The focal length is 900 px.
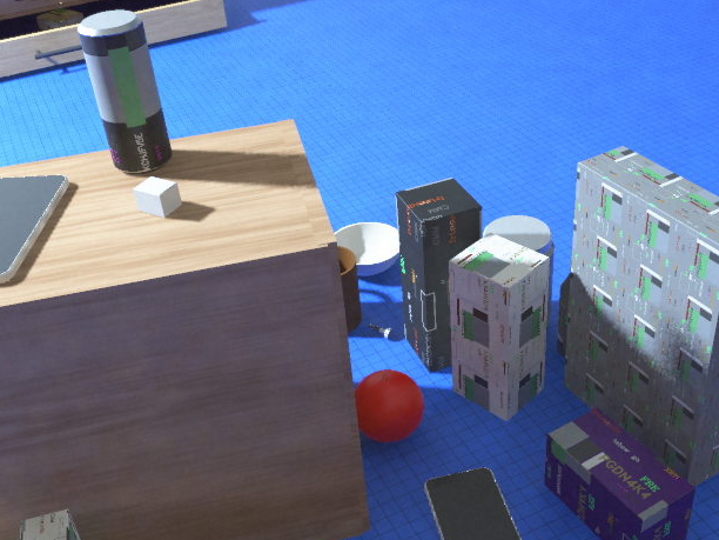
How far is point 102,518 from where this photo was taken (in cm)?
79.7

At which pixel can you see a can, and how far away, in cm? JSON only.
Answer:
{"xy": [126, 91], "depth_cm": 76.1}

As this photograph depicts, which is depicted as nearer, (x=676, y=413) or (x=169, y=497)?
(x=169, y=497)

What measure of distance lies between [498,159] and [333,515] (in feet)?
2.602

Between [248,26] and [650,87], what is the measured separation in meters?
0.943

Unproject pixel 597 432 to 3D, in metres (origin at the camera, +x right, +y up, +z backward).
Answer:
(0.232, -0.158, -0.868)

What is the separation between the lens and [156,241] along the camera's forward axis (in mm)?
714

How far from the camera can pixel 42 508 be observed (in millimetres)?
776

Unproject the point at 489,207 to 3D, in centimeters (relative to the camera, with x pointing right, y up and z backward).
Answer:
(19.8, 9.5, -136.1)

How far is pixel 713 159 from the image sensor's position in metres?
1.424

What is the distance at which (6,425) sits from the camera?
0.719 metres

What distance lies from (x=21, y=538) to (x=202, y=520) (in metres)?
0.181

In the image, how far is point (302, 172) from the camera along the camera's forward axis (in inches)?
30.97

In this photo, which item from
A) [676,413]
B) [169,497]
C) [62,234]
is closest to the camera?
[62,234]

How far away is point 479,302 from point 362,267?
0.986ft

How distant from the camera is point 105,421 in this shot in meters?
0.737

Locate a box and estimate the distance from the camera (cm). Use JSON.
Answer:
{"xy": [498, 324], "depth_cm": 92.2}

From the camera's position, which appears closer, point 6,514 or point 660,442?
point 6,514

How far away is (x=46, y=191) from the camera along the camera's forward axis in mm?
780
